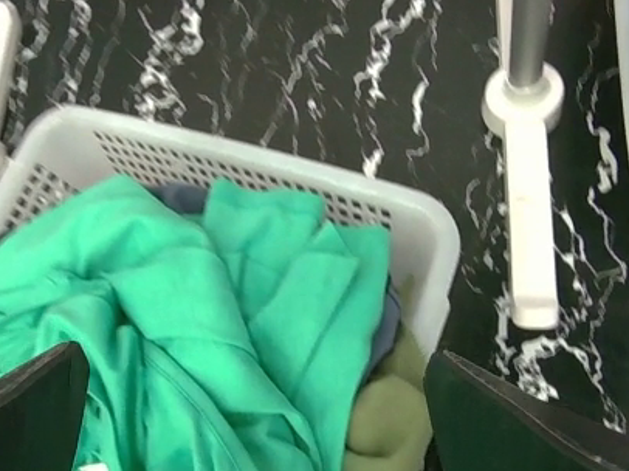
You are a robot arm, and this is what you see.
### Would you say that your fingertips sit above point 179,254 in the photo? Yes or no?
No.

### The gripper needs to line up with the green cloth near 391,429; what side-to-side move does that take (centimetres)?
That's 7.1 centimetres to the right.

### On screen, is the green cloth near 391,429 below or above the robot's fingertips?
In the image, the green cloth near 391,429 is below the robot's fingertips.

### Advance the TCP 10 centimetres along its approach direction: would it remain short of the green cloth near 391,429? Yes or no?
no

